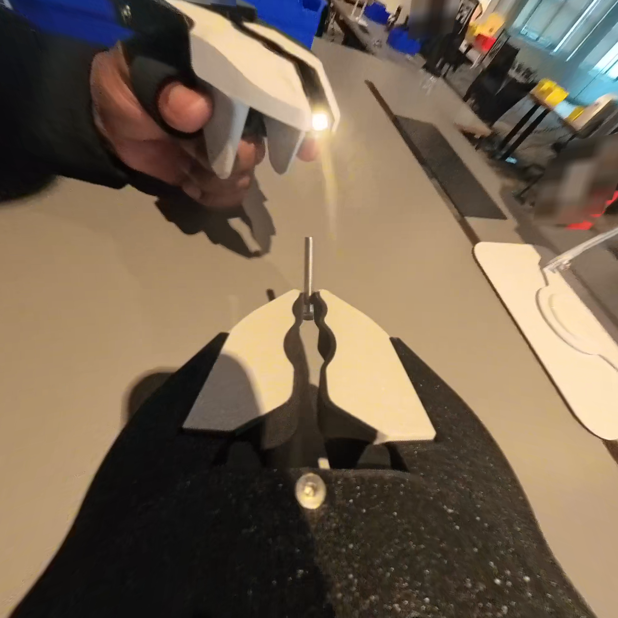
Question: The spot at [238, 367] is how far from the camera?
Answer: 0.079 metres.

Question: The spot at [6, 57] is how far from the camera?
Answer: 0.158 metres.

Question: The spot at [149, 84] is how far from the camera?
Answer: 0.121 metres.

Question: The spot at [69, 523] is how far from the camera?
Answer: 0.114 metres.

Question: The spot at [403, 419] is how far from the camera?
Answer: 0.065 metres.

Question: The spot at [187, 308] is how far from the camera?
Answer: 0.179 metres.

